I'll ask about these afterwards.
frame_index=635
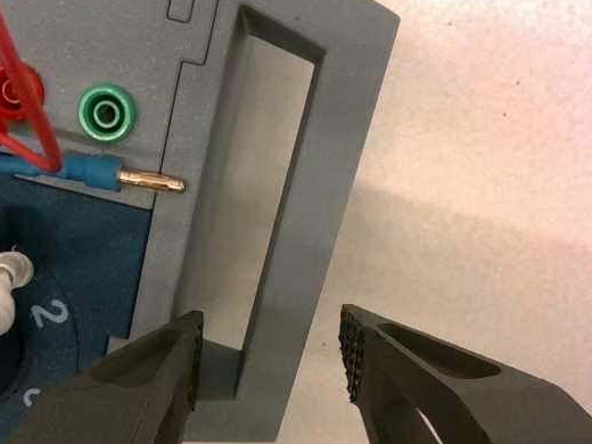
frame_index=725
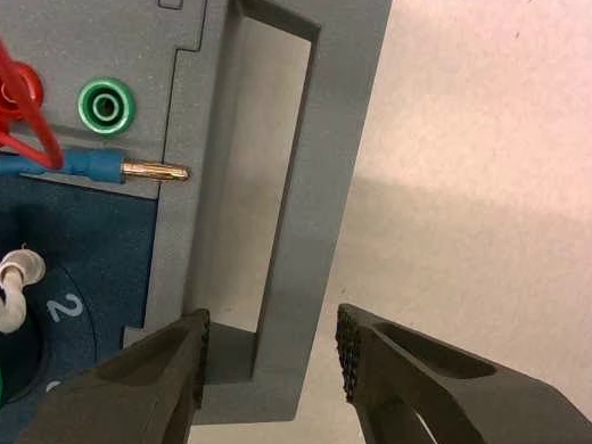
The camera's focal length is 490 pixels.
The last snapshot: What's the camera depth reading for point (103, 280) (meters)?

0.123 m

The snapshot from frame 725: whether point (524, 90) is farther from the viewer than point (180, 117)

yes

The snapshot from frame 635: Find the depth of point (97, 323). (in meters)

0.125 m

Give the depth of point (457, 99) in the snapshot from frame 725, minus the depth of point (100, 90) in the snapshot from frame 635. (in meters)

0.082 m

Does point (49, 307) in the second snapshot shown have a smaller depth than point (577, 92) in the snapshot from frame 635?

yes

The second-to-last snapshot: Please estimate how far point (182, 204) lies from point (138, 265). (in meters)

0.020 m

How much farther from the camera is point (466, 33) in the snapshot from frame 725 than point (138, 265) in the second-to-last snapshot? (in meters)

0.065 m

